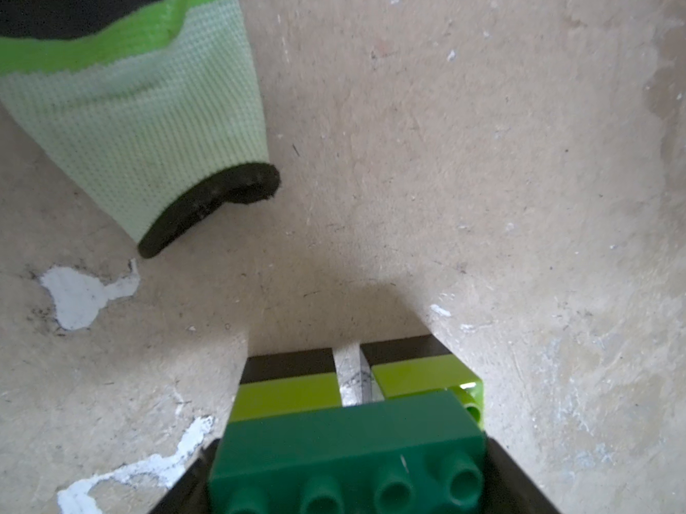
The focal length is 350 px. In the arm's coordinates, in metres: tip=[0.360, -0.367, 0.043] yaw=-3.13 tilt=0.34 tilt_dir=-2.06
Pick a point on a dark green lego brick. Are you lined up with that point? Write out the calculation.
Dark green lego brick: pixel (346, 493)
Going straight down, the gripper lands at: (357, 459)
Gap right in the picture ≈ -0.006 m
Gap up in the picture ≈ 0.005 m, ignoring height (the point only appears below the landing spot because of the viewpoint)
Picture right, in the arm's axes = (cos(yaw), sin(yaw)) = (cos(-3.13), sin(-3.13)) = (-1.000, -0.012)
Picture up, in the arm's axes = (-sin(yaw), cos(yaw)) = (0.012, -1.000)
Move = gap right * picture right + gap up * picture up = -0.006 * (-1.000, -0.012) + 0.005 * (0.012, -1.000) = (0.006, -0.005) m
New position = tip + move = (0.360, -0.367) + (0.006, -0.005) = (0.366, -0.372) m
Distance to move = sqrt(0.006^2 + (-0.005)^2) = 0.008 m
Lined up (within 0.02 m)? 0.008 < 0.02, so yes
